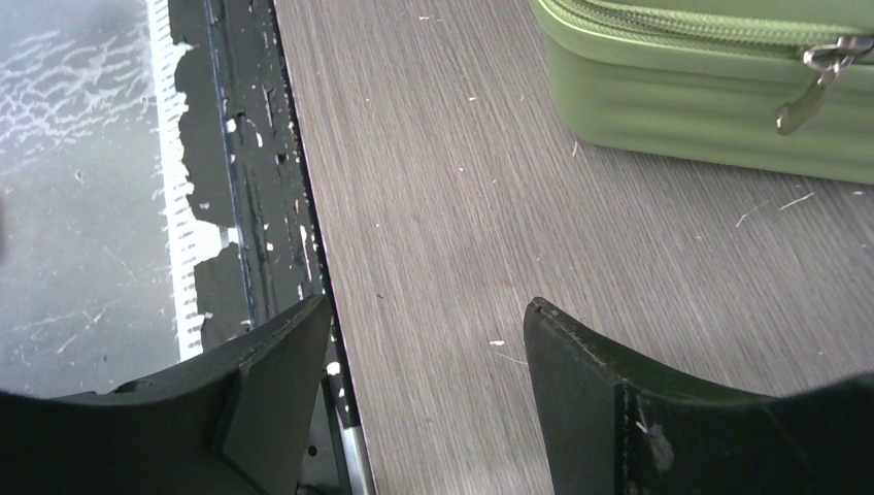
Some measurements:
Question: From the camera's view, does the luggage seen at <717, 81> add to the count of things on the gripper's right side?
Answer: Yes.

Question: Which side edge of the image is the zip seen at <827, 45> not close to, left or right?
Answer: Left.

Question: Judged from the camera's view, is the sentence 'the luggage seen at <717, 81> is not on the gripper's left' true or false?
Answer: True.

